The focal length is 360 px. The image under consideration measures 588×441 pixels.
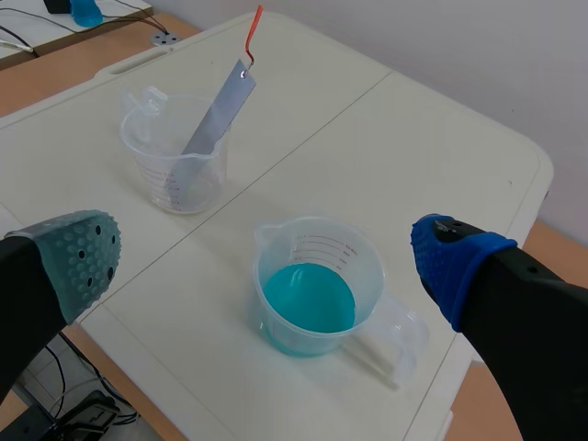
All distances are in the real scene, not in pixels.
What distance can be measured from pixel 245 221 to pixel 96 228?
27.3 cm

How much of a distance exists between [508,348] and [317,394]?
0.233 meters

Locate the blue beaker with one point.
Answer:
(317, 280)

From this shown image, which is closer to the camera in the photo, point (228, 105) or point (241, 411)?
point (241, 411)

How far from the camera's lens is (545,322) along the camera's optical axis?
6.9 centimetres

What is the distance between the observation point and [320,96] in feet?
1.687

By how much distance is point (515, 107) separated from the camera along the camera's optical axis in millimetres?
633

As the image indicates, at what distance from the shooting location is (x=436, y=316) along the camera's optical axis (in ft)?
1.099

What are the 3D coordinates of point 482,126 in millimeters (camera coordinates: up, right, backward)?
(135, 269, -524)

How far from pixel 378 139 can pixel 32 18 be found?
95.6 centimetres

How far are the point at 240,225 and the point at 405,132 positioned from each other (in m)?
0.271

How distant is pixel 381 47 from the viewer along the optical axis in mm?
713

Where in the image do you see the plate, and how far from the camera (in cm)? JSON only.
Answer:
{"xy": [216, 114], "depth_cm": 32.3}

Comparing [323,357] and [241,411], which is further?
[323,357]

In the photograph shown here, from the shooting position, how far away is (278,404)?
10.76 inches

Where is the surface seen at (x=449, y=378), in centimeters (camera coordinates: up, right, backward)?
(-13.6, 12.8, -30.3)

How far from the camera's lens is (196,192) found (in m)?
0.339

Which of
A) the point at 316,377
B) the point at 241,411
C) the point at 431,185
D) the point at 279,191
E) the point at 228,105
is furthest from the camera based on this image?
the point at 431,185

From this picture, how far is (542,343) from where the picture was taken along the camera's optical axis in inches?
2.72
